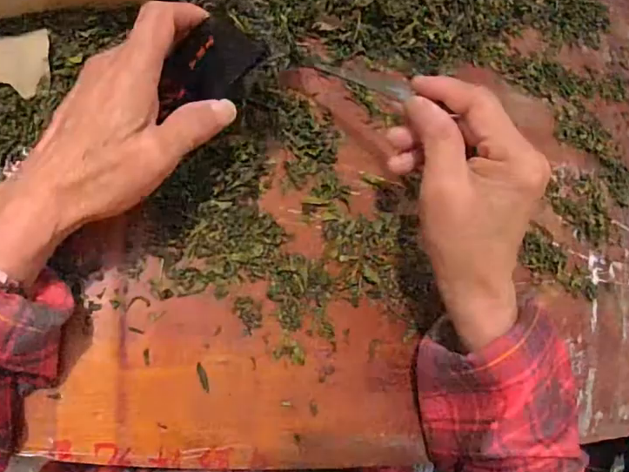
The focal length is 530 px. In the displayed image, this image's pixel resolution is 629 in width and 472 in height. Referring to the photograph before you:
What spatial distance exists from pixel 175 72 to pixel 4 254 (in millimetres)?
159

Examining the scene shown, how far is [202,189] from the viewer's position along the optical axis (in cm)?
33.2

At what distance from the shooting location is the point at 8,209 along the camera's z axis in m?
0.234

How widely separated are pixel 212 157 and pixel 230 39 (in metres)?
0.080

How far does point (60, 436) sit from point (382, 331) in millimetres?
227

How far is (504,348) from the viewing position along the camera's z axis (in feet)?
0.956

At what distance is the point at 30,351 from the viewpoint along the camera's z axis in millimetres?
243

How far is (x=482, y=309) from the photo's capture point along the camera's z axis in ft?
0.966

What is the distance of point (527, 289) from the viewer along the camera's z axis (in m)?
0.418

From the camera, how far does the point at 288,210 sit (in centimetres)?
35.8

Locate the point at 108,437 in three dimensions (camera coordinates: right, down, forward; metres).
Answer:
(-0.127, 0.127, 0.300)

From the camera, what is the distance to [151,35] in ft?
0.852

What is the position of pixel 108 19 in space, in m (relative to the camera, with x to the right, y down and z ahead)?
(-0.133, -0.150, 0.321)

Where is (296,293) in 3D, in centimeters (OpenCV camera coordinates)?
(-1.2, 3.7, 35.1)

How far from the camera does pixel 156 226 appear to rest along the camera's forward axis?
324mm
